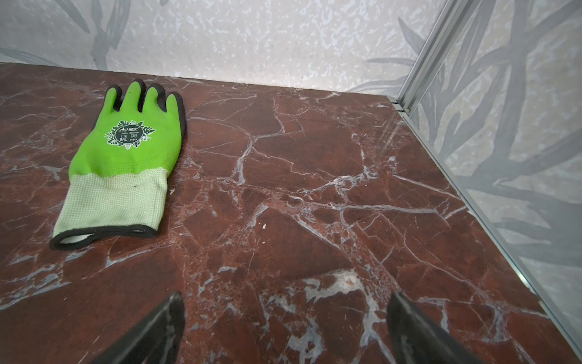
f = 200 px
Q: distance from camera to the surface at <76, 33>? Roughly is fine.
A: 34 cm.
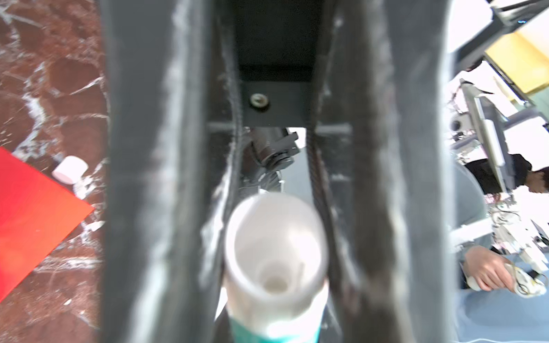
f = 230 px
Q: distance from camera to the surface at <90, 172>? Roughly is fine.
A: 31 cm.
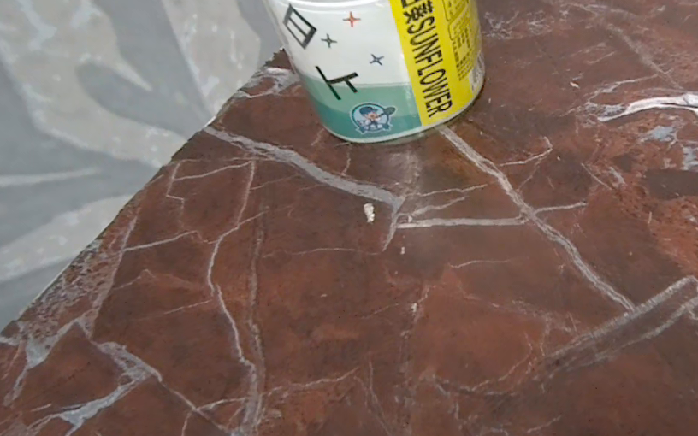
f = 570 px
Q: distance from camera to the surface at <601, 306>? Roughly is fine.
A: 18 cm.
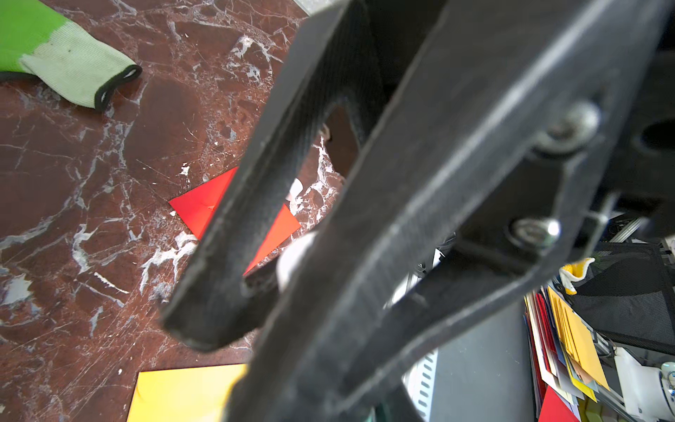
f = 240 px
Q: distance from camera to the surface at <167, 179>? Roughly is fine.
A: 27 cm.
